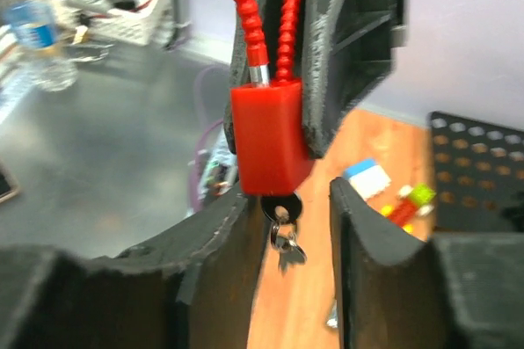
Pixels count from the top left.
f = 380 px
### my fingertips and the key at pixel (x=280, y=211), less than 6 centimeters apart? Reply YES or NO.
YES

